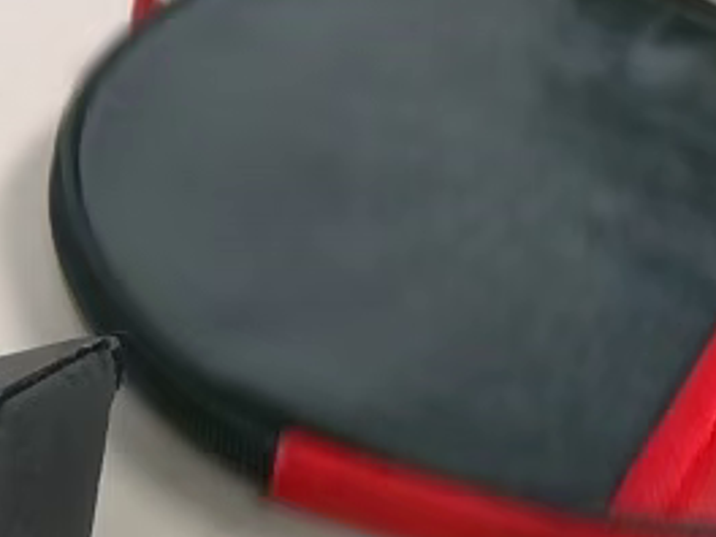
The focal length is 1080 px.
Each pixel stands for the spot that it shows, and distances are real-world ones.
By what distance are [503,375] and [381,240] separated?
4.3 centimetres

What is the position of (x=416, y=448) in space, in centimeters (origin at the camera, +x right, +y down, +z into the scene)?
(1.0, 3.0, 17.8)

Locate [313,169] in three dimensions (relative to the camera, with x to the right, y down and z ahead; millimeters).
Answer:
(-10, -22, 235)

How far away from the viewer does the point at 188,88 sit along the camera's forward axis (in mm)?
253

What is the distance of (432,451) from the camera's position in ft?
0.584

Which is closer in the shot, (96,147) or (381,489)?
(381,489)

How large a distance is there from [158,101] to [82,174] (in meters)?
0.030

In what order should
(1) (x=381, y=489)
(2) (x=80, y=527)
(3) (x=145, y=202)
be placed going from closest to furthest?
1. (2) (x=80, y=527)
2. (1) (x=381, y=489)
3. (3) (x=145, y=202)

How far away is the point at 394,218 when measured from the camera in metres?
0.224

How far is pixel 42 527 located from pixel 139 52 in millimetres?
197

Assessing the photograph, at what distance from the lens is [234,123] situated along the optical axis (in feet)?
0.804

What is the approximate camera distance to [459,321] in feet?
0.660

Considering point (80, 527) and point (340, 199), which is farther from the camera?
point (340, 199)

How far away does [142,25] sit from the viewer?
0.891 ft

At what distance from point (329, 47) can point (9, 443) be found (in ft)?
0.670

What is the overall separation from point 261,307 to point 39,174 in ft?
0.257

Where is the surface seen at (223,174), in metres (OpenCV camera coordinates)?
(-0.029, -0.020, 0.231)

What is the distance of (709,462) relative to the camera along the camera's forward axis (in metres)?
0.176

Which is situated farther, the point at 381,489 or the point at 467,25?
the point at 467,25

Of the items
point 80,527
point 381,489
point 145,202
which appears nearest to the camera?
point 80,527

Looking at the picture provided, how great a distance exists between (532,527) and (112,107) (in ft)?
0.462

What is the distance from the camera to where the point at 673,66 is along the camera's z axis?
265 millimetres

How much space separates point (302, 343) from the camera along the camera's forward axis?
0.641 feet
